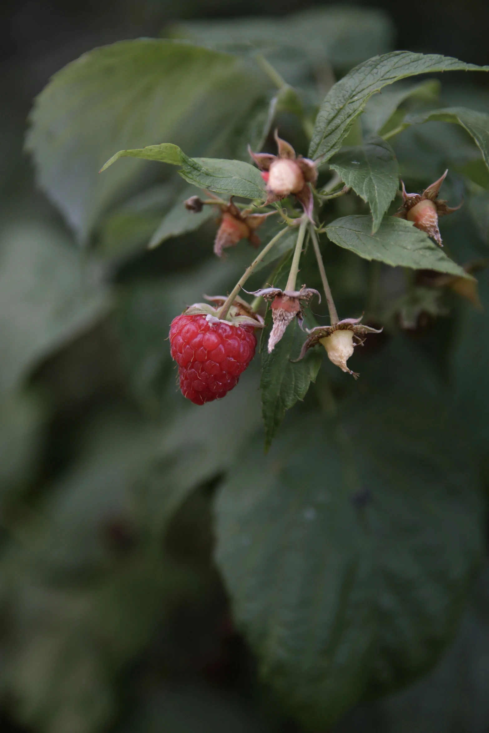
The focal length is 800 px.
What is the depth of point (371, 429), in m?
0.252
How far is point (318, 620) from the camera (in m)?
0.223
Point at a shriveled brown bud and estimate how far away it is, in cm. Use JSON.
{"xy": [286, 174], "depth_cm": 15.5}
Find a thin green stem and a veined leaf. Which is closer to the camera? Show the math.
Thin green stem: pixel (324, 278), depth ~ 15.6 cm
Veined leaf: pixel (351, 550), depth ~ 22.8 cm
Compare the depths: 15.6 < 22.8
Answer: thin green stem
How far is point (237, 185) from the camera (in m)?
0.157
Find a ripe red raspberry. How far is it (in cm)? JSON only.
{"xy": [210, 355], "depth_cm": 16.3}
